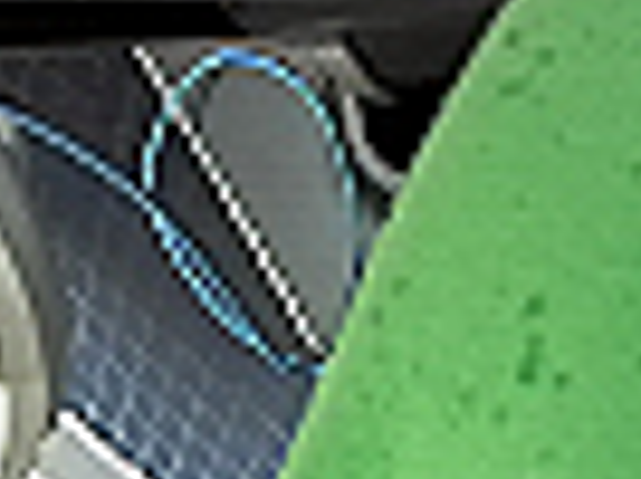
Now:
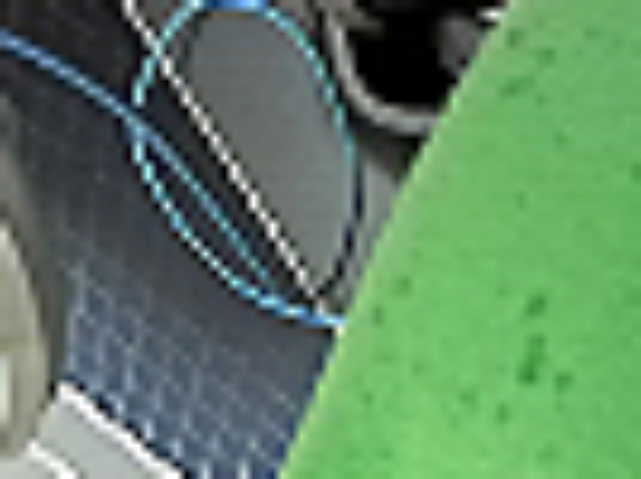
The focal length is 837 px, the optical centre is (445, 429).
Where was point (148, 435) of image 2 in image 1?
[145, 463]
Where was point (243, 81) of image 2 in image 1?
[254, 140]
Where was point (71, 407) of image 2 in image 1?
[71, 435]
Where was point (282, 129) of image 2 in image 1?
[289, 183]
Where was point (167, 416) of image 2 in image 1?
[165, 444]
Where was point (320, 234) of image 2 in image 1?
[323, 286]
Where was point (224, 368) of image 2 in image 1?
[221, 396]
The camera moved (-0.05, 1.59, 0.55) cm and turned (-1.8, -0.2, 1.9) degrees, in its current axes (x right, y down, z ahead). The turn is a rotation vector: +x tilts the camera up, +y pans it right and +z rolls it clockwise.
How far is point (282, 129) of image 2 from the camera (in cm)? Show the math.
Match in image 1: (289, 183)
Lens distortion: small
With the camera's turn undone = (289, 183) rotated by (1.8, 0.2, -1.9) degrees = (282, 160)
Parallax in y = 160 - 129 = 31 px
Pixels from centre = 160 - 429 = -269 px
Depth = (focal length * move down - pixels from centre * move ahead) / parallax = (837 * 1.59 - (-269) * 0.55) / 31 = (1330.83 - (-147.95)) / 31 = 1478.78 / 31 = 47.7 cm
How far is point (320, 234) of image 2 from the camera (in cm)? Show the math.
Match in image 1: (323, 286)
Lens distortion: small
With the camera's turn undone = (323, 286) rotated by (1.8, 0.2, -1.9) degrees = (320, 263)
Parallax in y = 263 - 234 = 29 px
Pixels from centre = 263 - 429 = -166 px
Depth = (focal length * move down - pixels from centre * move ahead) / parallax = (837 * 1.59 - (-166) * 0.55) / 29 = (1330.83 - (-91.3)) / 29 = 1422.13 / 29 = 49.0 cm
